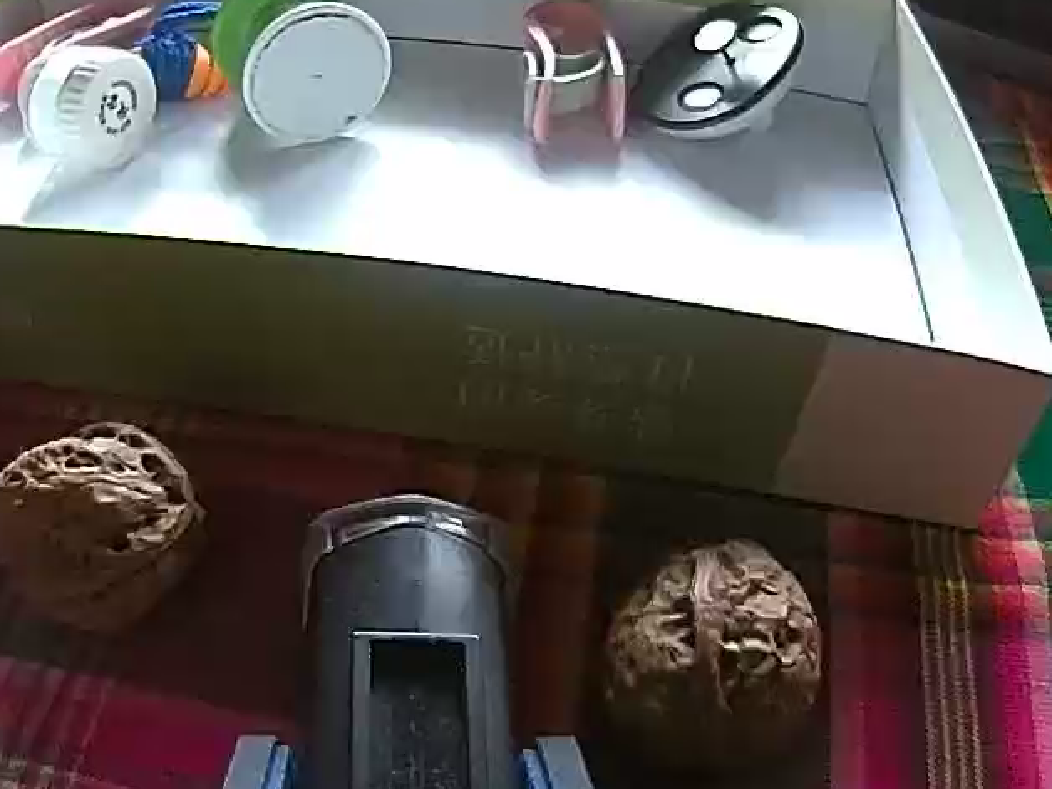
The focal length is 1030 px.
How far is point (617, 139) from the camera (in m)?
0.221
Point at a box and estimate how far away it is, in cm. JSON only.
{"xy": [369, 359], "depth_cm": 15.4}
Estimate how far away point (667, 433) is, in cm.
15.1
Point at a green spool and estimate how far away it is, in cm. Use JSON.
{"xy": [302, 57], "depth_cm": 20.6}
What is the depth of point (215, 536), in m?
0.156
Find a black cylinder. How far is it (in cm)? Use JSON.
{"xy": [409, 727], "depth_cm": 11.2}
